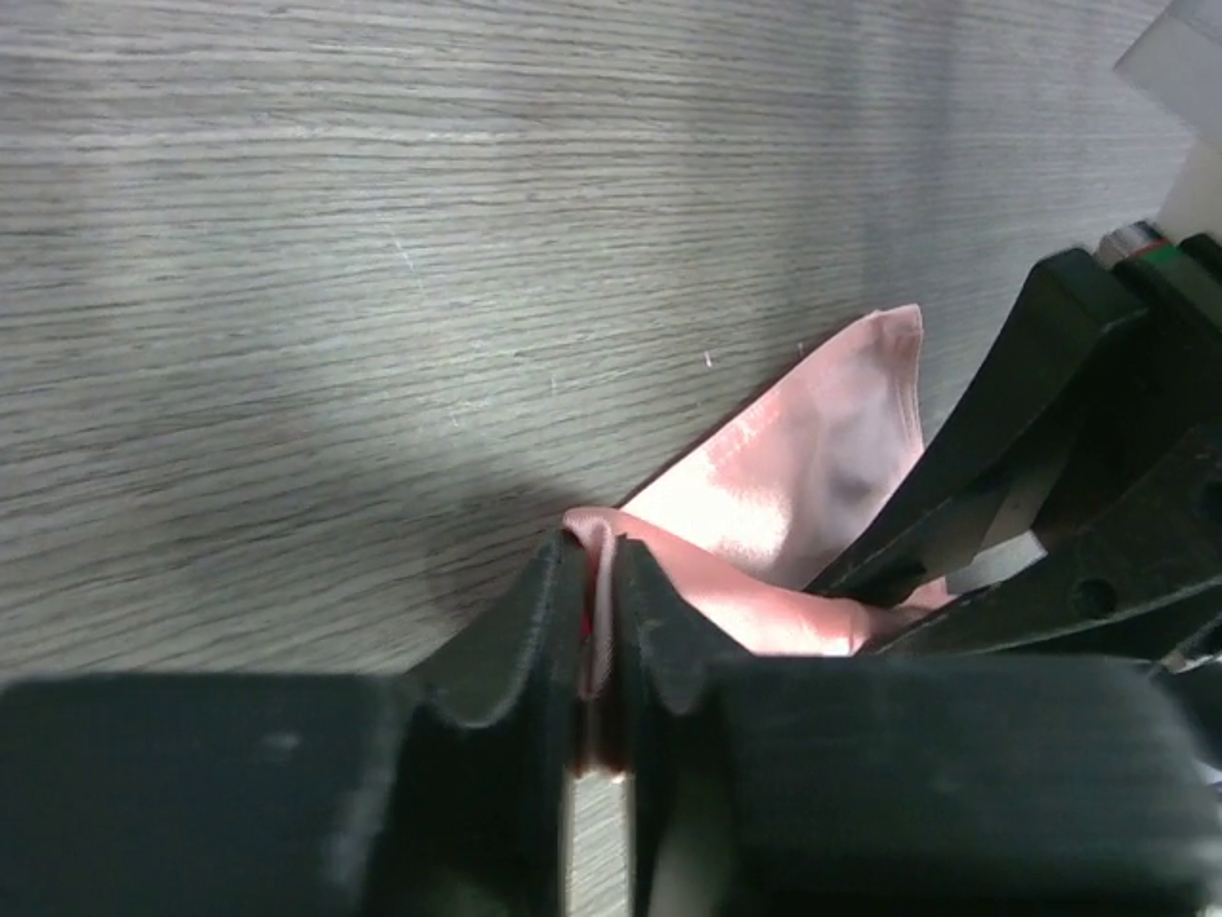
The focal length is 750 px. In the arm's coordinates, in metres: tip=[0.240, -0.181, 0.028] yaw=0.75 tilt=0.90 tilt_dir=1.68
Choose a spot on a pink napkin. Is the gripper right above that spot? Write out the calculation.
Pink napkin: at (774, 495)
Where the gripper would land: (596, 554)
Error right in the image: about 0.067 m
Error up in the image: about 0.000 m
Image right, in the arm's axes = (cos(yaw), sin(yaw)) = (cos(0.75), sin(0.75)) = (0.732, 0.682)
Image up, in the arm's axes = (-sin(yaw), cos(yaw)) = (-0.682, 0.732)
Move = error right * image right + error up * image up = 0.067 * (0.732, 0.682) + 0.000 * (-0.682, 0.732) = (0.049, 0.046) m
Target = tip + move = (0.240, -0.181) + (0.049, 0.046) = (0.289, -0.135) m
Distance to move = sqrt(0.049^2 + 0.046^2) = 0.067 m
Lined up (within 0.02 m)? 0.067 >= 0.02, so no
